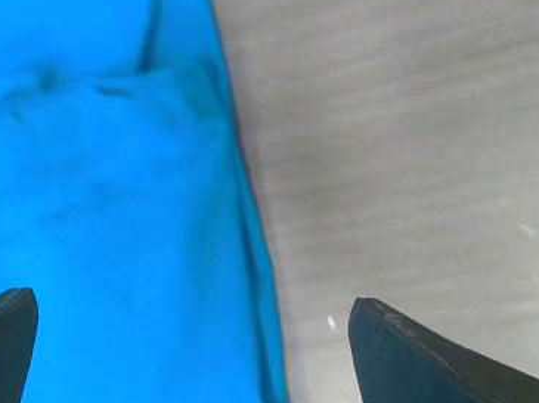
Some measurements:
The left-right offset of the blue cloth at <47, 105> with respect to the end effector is 3 inches to the left.
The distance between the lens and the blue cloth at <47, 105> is 11 inches.
